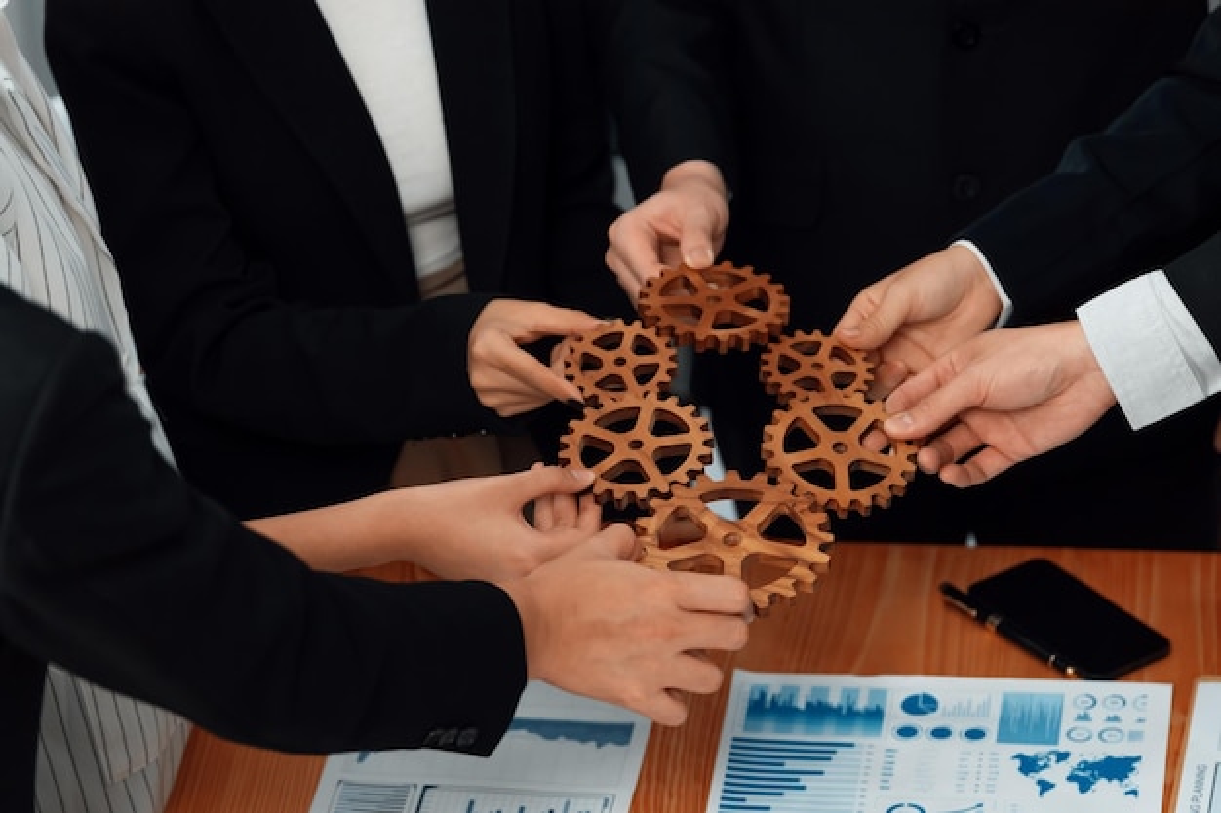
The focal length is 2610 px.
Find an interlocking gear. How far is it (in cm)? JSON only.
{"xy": [744, 541], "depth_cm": 141.1}
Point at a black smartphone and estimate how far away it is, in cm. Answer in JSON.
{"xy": [1062, 620], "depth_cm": 154.0}
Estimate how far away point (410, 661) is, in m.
1.26
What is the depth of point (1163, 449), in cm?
179.6
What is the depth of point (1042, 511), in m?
1.82
